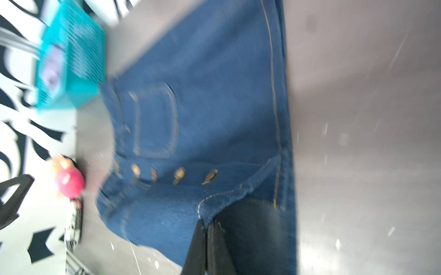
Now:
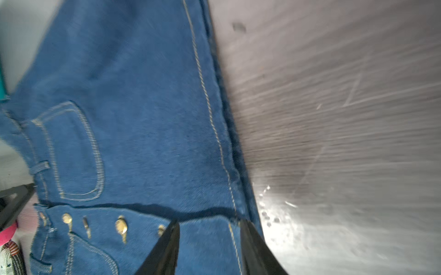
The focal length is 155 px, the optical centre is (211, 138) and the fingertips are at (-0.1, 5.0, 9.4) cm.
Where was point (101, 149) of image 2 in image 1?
[180, 120]
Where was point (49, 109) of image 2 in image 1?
[146, 87]
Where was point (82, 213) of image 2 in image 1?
[150, 164]
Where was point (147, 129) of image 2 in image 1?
[221, 110]
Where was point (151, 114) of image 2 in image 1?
[227, 100]
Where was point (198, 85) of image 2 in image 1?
[269, 83]
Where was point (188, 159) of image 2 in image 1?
[250, 133]
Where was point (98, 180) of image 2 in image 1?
[170, 141]
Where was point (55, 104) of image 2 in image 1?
[152, 84]
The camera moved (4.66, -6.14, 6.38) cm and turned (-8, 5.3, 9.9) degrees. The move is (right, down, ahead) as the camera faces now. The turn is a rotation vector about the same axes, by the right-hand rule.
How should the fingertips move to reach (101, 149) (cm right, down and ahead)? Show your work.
In image 1: (180, 120)
Lens distortion: small
With the camera's turn undone = (180, 120) rotated by (8, -5.3, -9.9) degrees = (159, 104)
Disparity in x = 159 − 101 = 58 px
Pixels from centre = 159 − 211 = -52 px
Depth = (focal length × move right − pixels from centre × move ahead) ÷ disparity = (155 × 4.66 − (-52) × 6.38) ÷ 58 = (722.3 − (-331.76)) ÷ 58 = 1054.06 ÷ 58 = 18.2 cm
Right of the camera ≈ -12.9 cm
Down from the camera ≈ 1.1 cm
Offset = (right, down, depth) − fingertips = (-12.9, 1.1, 18.2) − (-0.1, 5.0, 9.4) = (-12.8, -3.9, 8.8) cm
Would the fingertips close on that exact spot? no
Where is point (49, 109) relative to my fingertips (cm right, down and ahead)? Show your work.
In image 1: (146, 87)
Lens distortion: small
With the camera's turn undone = (146, 87) rotated by (8, -5.3, -9.9) degrees = (113, 73)
Disparity in x = 113 − 49 = 64 px
Pixels from centre = 113 − 211 = -98 px
Depth = (focal length × move right − pixels from centre × move ahead) ÷ disparity = (155 × 4.66 − (-98) × 6.38) ÷ 64 = (722.3 − (-625.24)) ÷ 64 = 1347.54 ÷ 64 = 21.1 cm
Right of the camera ≈ -22.2 cm
Down from the camera ≈ -3.8 cm
Offset = (right, down, depth) − fingertips = (-22.2, -3.8, 21.1) − (-0.1, 5.0, 9.4) = (-22.1, -8.8, 11.7) cm
Would the fingertips close on that exact spot? no
